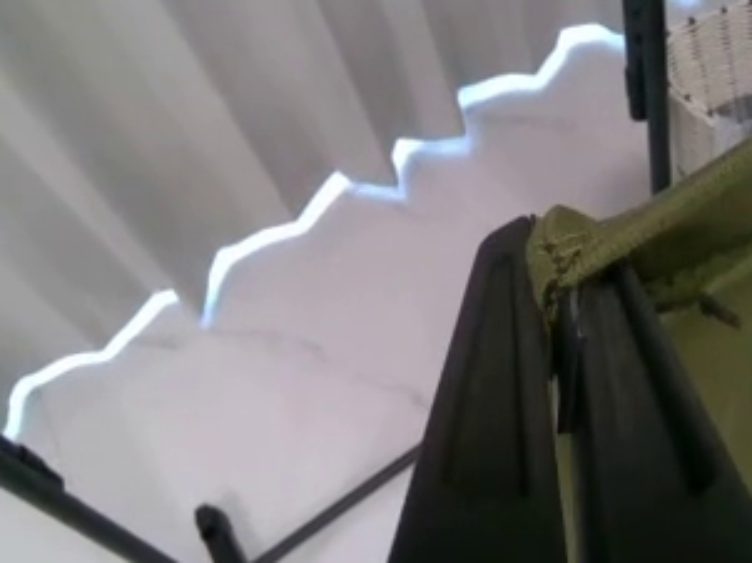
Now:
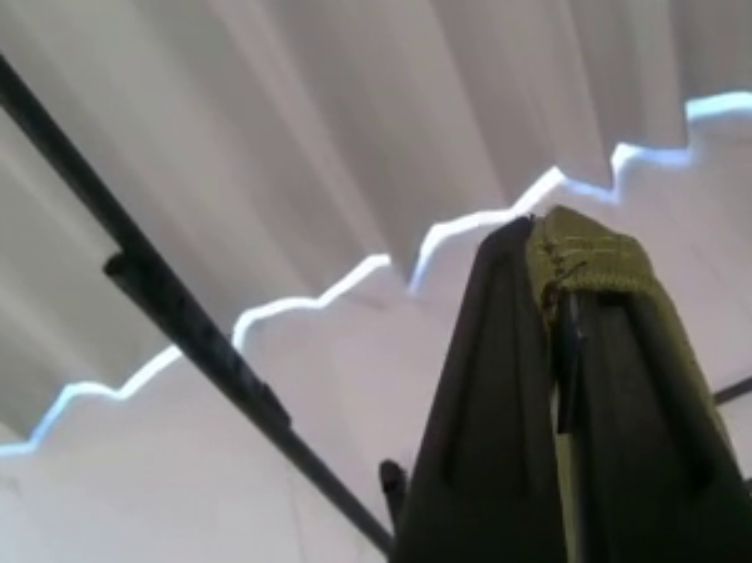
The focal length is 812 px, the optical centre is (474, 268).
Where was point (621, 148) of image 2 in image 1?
[401, 143]
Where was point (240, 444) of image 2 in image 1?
[33, 528]
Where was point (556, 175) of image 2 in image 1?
[340, 180]
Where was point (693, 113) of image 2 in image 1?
[465, 100]
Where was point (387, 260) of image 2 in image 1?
[174, 295]
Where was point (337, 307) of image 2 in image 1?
[126, 356]
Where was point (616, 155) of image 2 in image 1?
[396, 151]
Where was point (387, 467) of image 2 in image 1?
[203, 512]
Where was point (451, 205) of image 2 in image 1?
[234, 226]
